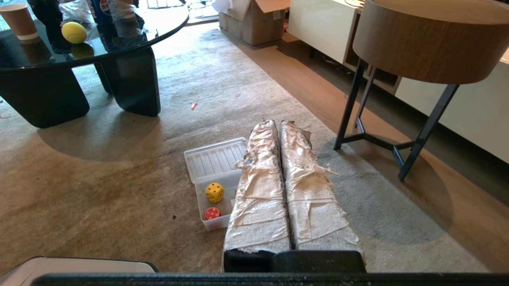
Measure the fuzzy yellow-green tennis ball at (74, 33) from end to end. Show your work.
Real span ≈ 6.5 cm
Edges: (74, 22), (74, 43)
Apparent span = 43 - 22 = 21 px
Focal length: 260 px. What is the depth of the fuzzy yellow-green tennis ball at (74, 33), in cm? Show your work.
Depth = focal length × real span / apparent span = 260 × 6.5 / 21 = 80.5 cm
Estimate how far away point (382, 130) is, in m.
1.236
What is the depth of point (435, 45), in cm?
63.2
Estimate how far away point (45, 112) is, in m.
1.155
